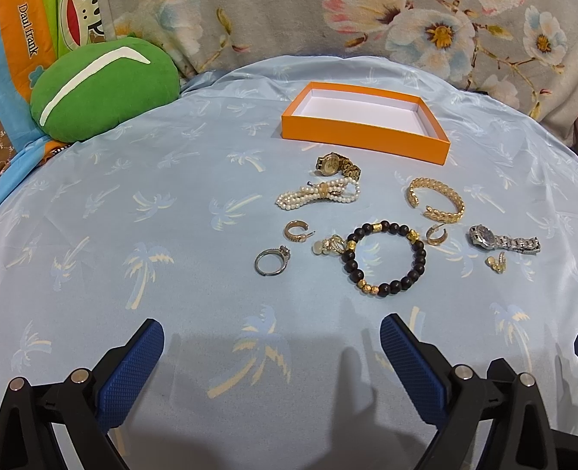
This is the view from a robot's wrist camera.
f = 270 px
If I'm looking through this camera, how far away is the gold cuff at x=437, y=199? Give it in inches. 9.0in.
If I'm looking through this camera, how far away is the empty orange box at x=364, y=138? Give it in inches. 11.3in.
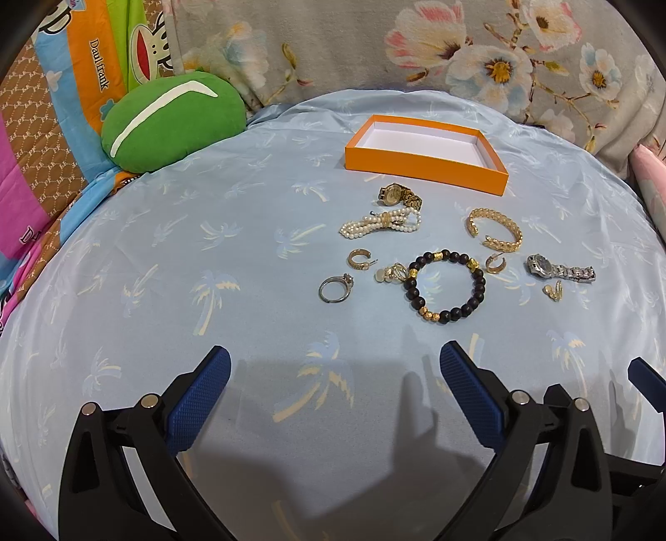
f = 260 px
If I'm looking through this camera, how far away is the green round cushion at x=166, y=123? Give it in inches. 15.1in.
If I'm looking through this camera, how far away is the point at x=433, y=61? Give it in inches. 15.2in.
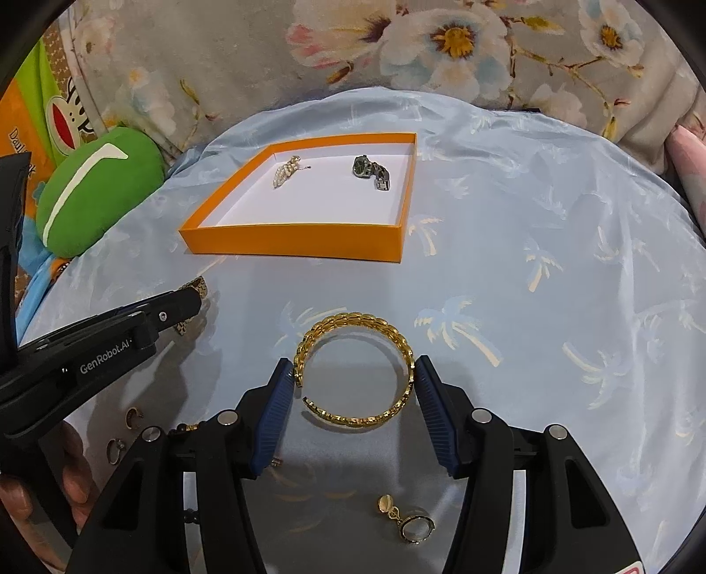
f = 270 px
If I'm looking through this camera, how far away is the point at x=232, y=168? Give it in inches. 14.4in.
If I'm looking through this camera, how far away is the pearl brooch at x=286, y=172? Give it in inches. 12.3in.
